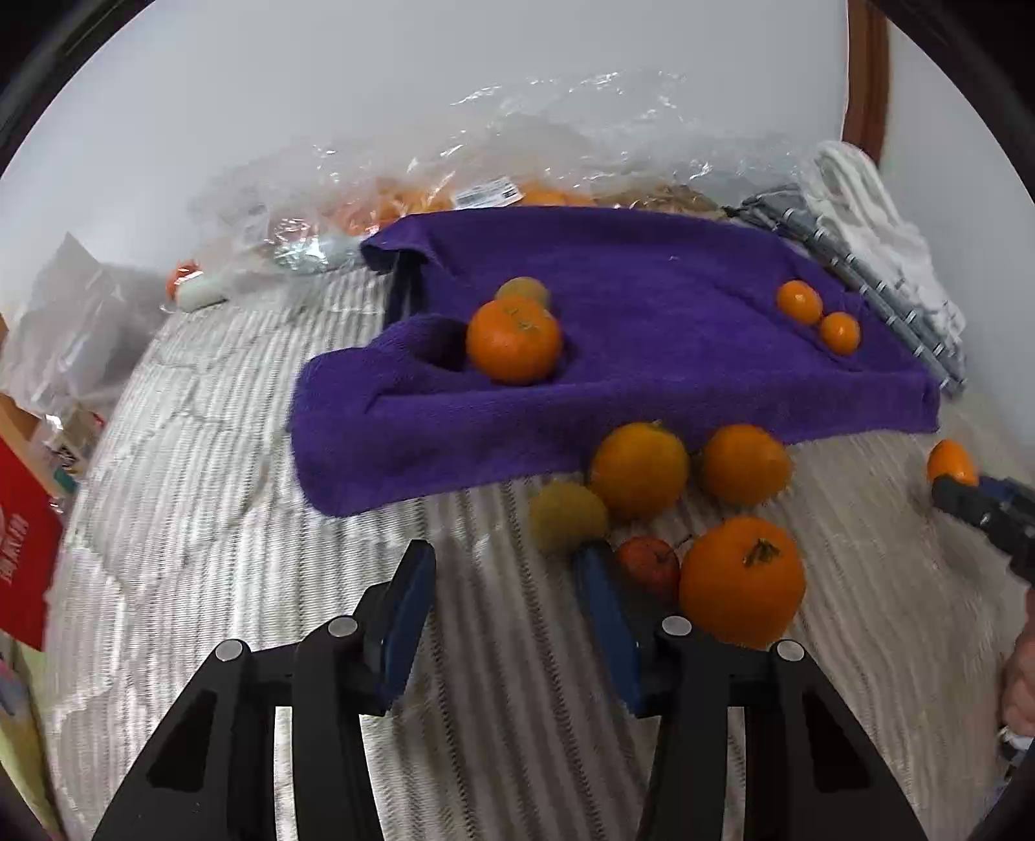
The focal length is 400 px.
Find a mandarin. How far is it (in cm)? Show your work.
Position in the image: (515, 340)
Endpoints: (466, 340), (562, 340)
Size in pixels = 562 − 466 = 96 px
Physical size ≈ 4.0 cm
Depth = focal length × physical size ÷ size in pixels = 400 × 4.0 ÷ 96 = 16.7 cm
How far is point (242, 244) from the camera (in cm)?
23.6
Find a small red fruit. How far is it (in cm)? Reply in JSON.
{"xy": [651, 567], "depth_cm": 10.8}
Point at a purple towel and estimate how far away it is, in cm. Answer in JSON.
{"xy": [647, 363], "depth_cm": 18.7}
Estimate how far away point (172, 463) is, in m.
0.153
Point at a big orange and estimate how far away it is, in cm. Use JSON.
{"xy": [741, 583], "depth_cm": 8.7}
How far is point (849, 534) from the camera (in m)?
0.127
